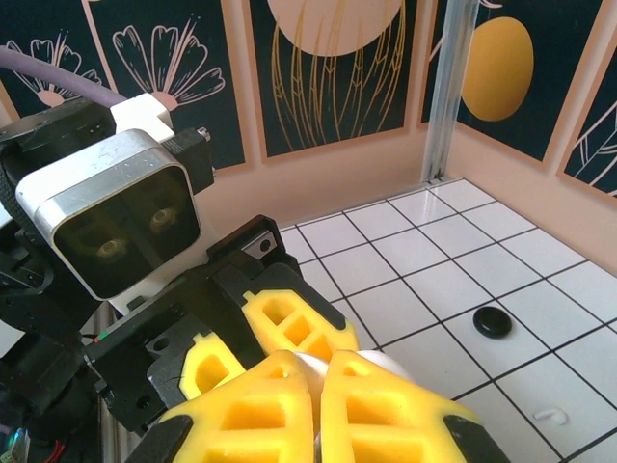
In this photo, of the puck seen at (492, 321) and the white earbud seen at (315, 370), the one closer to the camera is the white earbud.
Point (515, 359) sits 0.48 m from the camera.
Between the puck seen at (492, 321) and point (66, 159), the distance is 0.54 m.
